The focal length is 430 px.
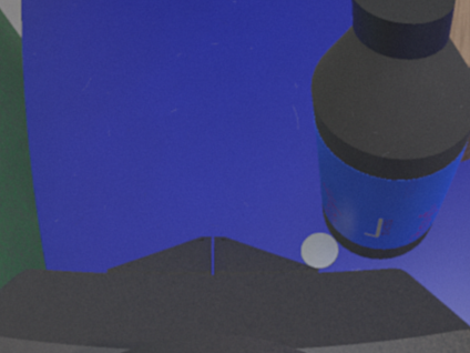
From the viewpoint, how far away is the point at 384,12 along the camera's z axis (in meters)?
0.101

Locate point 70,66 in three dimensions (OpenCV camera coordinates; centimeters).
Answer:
(-13.7, -9.2, 33.3)

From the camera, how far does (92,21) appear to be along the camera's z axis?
36.0 centimetres

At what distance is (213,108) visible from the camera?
27.3 centimetres

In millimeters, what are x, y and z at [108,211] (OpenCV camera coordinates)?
(-76, 21, 250)

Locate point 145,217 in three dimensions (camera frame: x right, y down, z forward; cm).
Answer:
(-5.1, 2.4, 24.2)

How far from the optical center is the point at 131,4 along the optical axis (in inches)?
14.14

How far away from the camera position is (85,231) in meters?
0.246

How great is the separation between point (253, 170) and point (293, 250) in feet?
0.175

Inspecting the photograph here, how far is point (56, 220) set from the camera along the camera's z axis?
25.5cm

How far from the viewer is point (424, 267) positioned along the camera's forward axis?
7.61 inches

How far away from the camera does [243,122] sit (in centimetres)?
26.1

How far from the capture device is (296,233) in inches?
8.57
